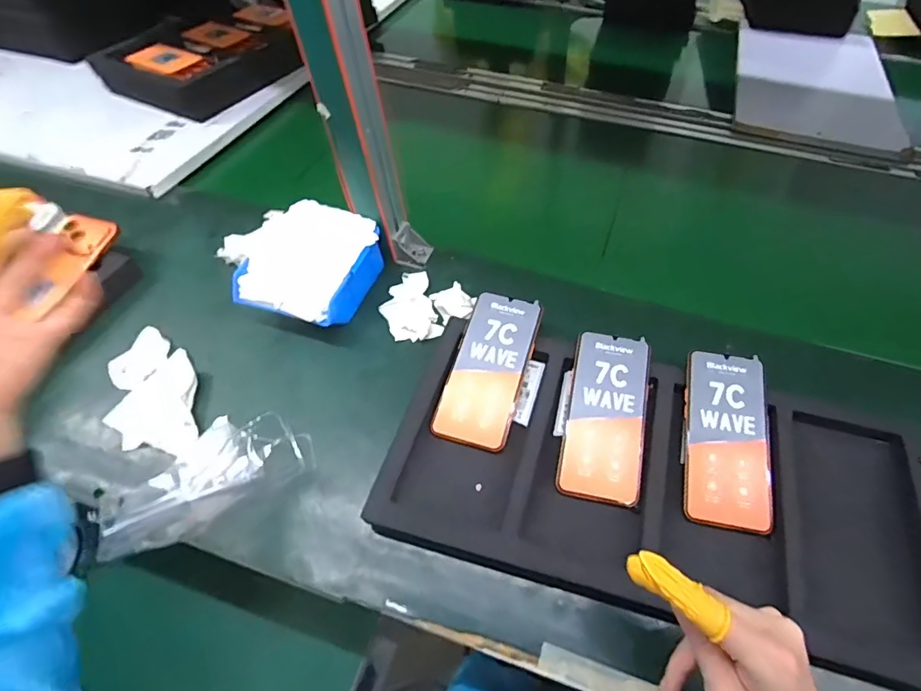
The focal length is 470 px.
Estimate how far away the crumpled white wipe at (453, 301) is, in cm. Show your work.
Edge pixels: (439, 316), (475, 297)
Actual size parallel to the image plane ≈ 4.8 cm
Size in the image = √((475 - 439)² + (316 - 297)²) = 41 px
Depth = focal length · actual size / size in the image = 470 · 4.8 / 41 = 55.0 cm
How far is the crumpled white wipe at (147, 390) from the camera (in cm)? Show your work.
Edge pixels: (150, 326), (150, 447)
Actual size parallel to the image plane ≈ 12.9 cm
Size in the image = 447 - 326 = 121 px
Depth = focal length · actual size / size in the image = 470 · 12.9 / 121 = 50.1 cm
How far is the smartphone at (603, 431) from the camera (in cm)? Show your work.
Edge pixels: (618, 337), (595, 501)
Actual size parallel to the image plane ≈ 16.5 cm
Size in the image = √((618 - 595)² + (501 - 337)²) = 166 px
Depth = focal length · actual size / size in the image = 470 · 16.5 / 166 = 46.7 cm
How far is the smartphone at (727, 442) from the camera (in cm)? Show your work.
Edge pixels: (725, 355), (728, 528)
Actual size parallel to the image plane ≈ 16.6 cm
Size in the image = √((728 - 725)² + (528 - 355)²) = 173 px
Depth = focal length · actual size / size in the image = 470 · 16.6 / 173 = 45.1 cm
